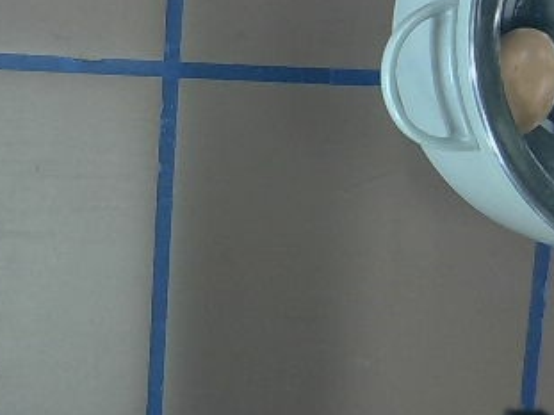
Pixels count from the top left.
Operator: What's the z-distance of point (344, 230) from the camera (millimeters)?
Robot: about 528 millimeters
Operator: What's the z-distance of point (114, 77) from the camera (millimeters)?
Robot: about 488 millimeters
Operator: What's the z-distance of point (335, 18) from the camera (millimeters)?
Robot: about 501 millimeters
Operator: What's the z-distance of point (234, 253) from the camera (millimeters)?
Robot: about 521 millimeters
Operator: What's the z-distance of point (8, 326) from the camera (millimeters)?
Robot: about 509 millimeters
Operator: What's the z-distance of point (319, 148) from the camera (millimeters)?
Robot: about 516 millimeters
